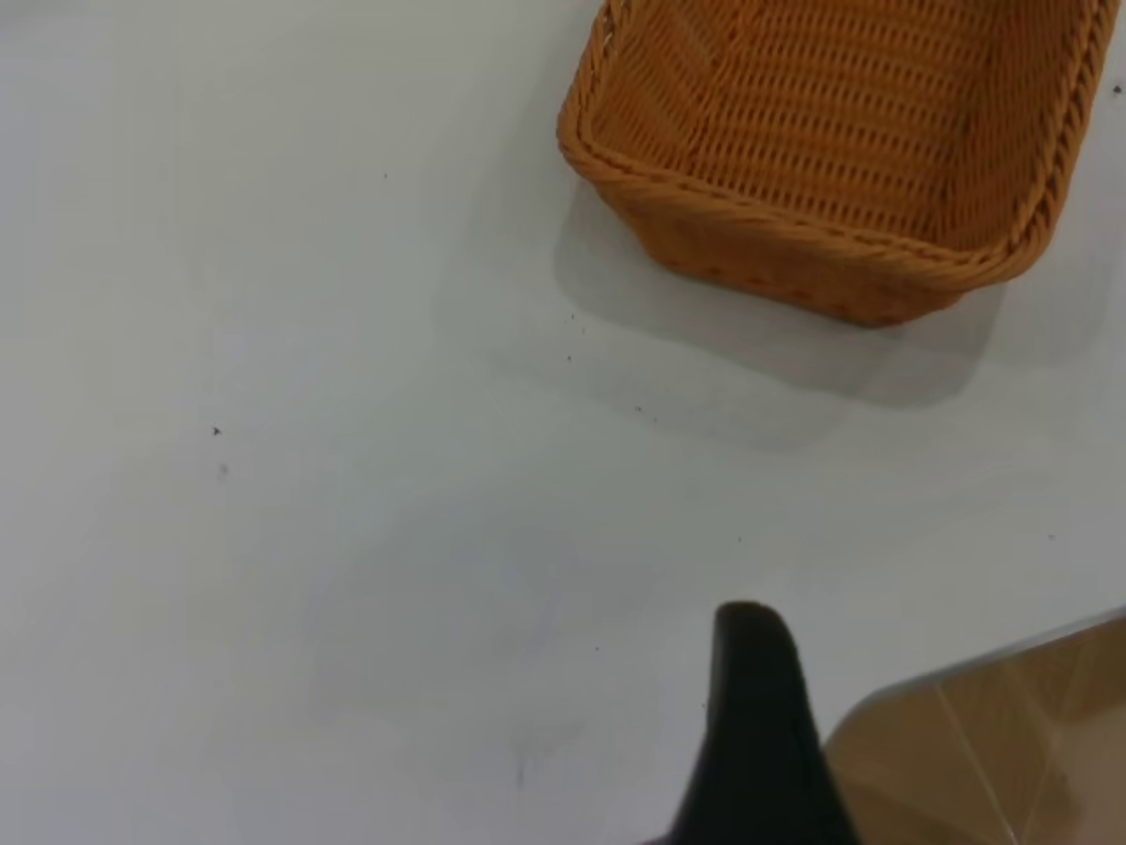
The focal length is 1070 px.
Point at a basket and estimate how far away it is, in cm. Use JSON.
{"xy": [850, 159], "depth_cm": 52.8}
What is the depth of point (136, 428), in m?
0.50
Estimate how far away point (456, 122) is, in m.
0.57
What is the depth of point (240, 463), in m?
0.49
